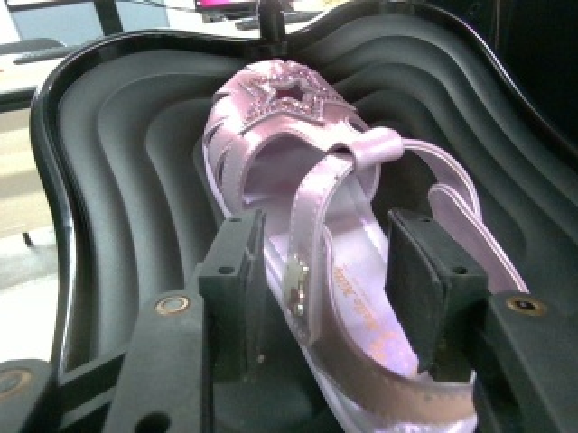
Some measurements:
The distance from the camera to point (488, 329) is 2.7 inches.
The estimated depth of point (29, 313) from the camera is 14.4 inches.
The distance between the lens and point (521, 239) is 7.4 inches.
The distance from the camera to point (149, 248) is 6.9 inches.
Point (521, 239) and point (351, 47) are 6.3 inches apart.
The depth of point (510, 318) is 2.6 inches.
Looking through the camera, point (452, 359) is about 3.0 inches away.
